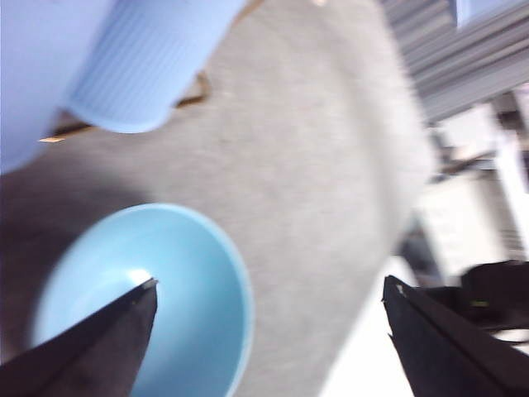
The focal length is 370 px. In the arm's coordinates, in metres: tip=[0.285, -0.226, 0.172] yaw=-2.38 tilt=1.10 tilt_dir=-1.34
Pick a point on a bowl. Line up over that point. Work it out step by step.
Bowl: at (166, 289)
Spot straight below the gripper: (86, 344)
Gap right in the image ≈ 0.036 m
Gap up in the image ≈ 0.035 m
Image right, in the arm's axes = (cos(yaw), sin(yaw)) = (cos(-2.38), sin(-2.38)) = (-0.724, -0.690)
Image up, in the arm's axes = (-sin(yaw), cos(yaw)) = (0.690, -0.724)
Move = gap right × image right + gap up × image up = 0.036 × (-0.724, -0.690) + 0.035 × (0.690, -0.724) = (-0.002, -0.050) m
New position = tip + move = (0.285, -0.226) + (-0.002, -0.050) = (0.283, -0.276) m
Length of the move = √((-0.002)² + (-0.050)²) = 0.050 m
Lined up to begin with (within 0.02 m)? 0.050 ≥ 0.02, so no
